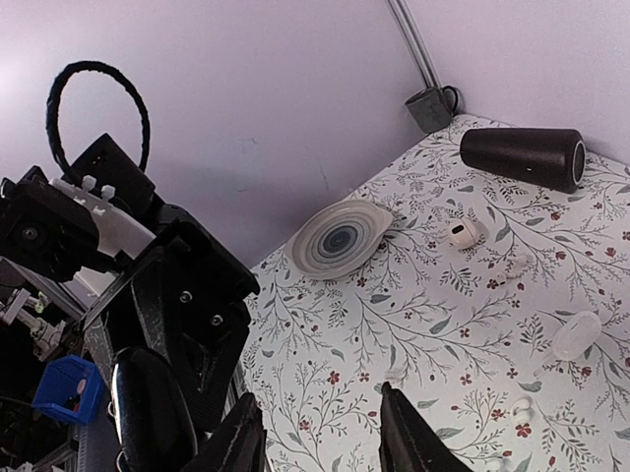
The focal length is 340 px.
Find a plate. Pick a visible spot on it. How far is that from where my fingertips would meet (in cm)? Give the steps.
Where the fingertips would meet: at (320, 405), depth ≈ 9.3 cm
Plate: at (340, 238), depth ≈ 62.3 cm
Ahead = object depth - fingertip depth = 62.3 - 9.3 = 53.0 cm
Right of the fingertips ≈ 4.3 cm
Down from the fingertips ≈ -4.5 cm
Distance = √(ahead² + right² + down²) = √(53.0² + 4.3² + (-4.5)²) = 53.4 cm
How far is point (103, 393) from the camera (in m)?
0.656
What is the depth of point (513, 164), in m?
0.455
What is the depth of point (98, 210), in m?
0.140
